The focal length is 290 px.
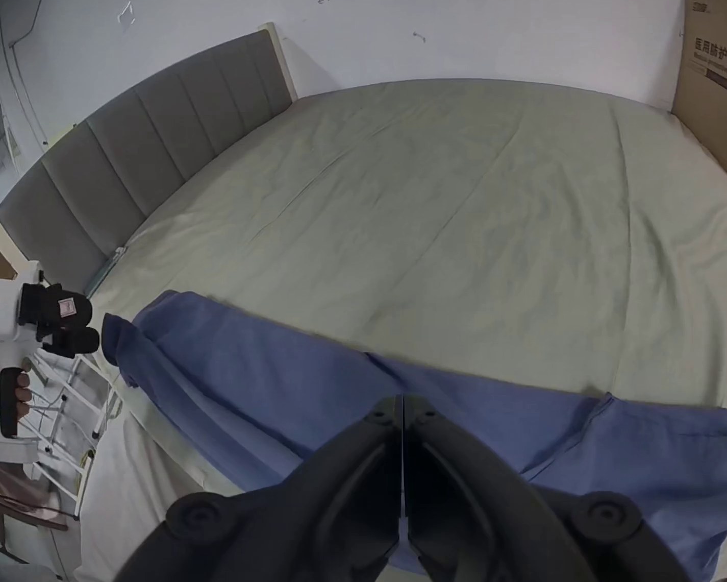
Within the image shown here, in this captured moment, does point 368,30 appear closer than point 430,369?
No

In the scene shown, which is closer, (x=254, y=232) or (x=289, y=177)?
(x=254, y=232)

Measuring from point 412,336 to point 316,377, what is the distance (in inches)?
3.62

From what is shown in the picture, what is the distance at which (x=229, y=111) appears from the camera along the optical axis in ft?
2.668

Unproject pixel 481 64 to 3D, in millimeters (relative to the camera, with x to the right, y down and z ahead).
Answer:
(374, -764, 717)

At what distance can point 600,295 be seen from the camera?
21.8 centimetres

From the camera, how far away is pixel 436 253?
30.6 centimetres

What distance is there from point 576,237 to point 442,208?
0.565ft

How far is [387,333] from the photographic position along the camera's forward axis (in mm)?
263

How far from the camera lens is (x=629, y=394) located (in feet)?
0.523

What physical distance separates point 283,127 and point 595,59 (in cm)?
104.0

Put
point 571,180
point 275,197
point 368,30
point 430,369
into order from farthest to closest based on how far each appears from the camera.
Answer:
point 368,30 > point 275,197 > point 571,180 > point 430,369

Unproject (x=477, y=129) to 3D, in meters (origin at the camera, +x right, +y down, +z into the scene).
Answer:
(0.216, -0.316, 0.479)

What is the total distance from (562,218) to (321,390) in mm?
331

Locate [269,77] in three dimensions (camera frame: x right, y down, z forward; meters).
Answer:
(-0.397, -0.825, 0.906)

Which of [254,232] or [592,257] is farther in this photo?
[254,232]

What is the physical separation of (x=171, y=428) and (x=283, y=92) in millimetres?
1221

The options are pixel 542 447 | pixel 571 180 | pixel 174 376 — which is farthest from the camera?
pixel 571 180

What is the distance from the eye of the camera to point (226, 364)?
0.868 ft

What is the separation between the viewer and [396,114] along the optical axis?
2.018 ft

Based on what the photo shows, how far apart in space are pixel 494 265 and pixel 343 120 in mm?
610

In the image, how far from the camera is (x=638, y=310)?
194mm

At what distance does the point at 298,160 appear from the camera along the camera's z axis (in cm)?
56.4
